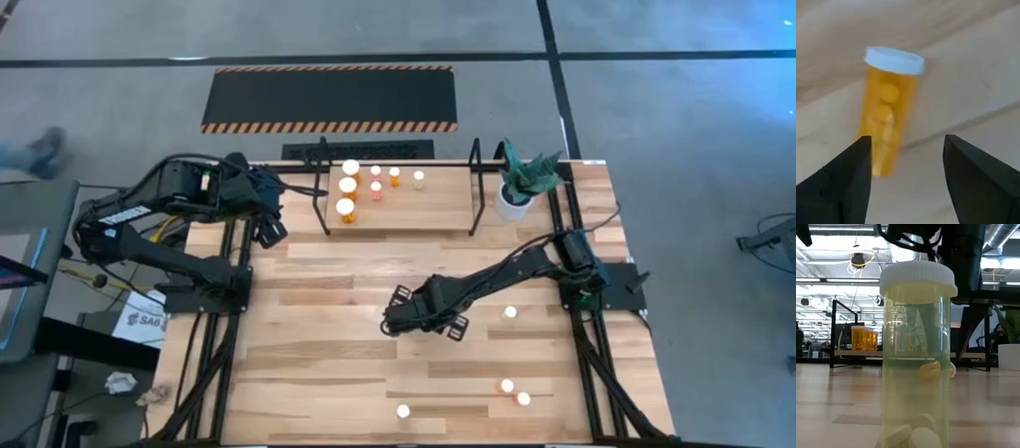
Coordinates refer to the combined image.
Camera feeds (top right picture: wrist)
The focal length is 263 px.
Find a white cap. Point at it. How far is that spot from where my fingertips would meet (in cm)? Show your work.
Where the fingertips would meet: pixel (909, 146), depth ≈ 10.9 cm
White cap: pixel (894, 60), depth ≈ 13.0 cm
Ahead = object depth − fingertip depth = 13.0 − 10.9 = 2.1 cm
Right of the fingertips ≈ -0.5 cm
Down from the fingertips ≈ -3.9 cm
Distance = √(ahead² + right² + down²) = √(2.1² + (-0.5)² + (-3.9)²) = 4.5 cm
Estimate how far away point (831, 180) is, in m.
0.068
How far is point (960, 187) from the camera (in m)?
0.085
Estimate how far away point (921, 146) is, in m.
0.150
